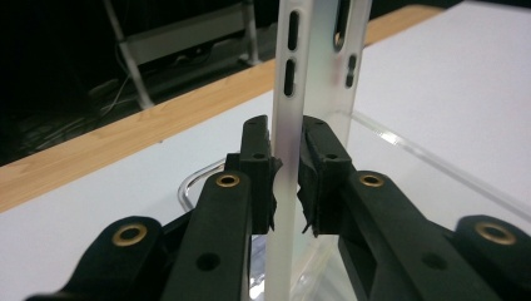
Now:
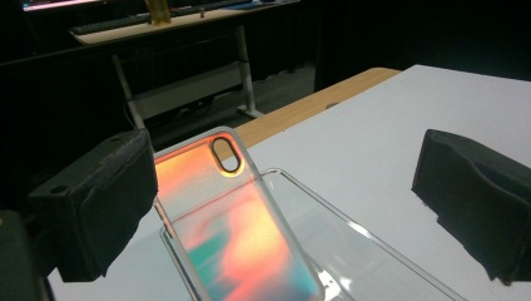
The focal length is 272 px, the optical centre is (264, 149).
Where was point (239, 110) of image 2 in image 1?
[241, 60]
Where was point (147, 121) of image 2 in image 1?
[141, 66]
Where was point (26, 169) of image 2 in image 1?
[13, 115]
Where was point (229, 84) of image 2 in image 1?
[231, 29]
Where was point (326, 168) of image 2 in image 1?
[373, 117]
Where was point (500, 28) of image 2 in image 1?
out of view
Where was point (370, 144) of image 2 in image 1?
[423, 90]
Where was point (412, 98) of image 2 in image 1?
[467, 39]
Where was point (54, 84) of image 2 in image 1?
[33, 18]
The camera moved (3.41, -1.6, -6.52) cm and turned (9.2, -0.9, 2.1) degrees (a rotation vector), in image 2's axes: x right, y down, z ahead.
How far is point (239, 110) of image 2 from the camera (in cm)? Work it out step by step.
Match in image 1: (241, 60)
Lens distortion: small
Corrected for the turn = (241, 60) rotated by (-9.2, 0.9, -2.1) degrees = (244, 107)
Shift in x = 244 - 239 = 5 px, too small to triangulate
Estimated depth: about 192.6 cm
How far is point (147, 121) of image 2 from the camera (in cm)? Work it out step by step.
Match in image 1: (141, 66)
Lens distortion: small
Corrected for the turn = (141, 66) rotated by (-9.2, 0.9, -2.1) degrees = (148, 117)
Shift in y = 117 - 121 = -4 px, too small to triangulate
Estimated depth: about 177.1 cm
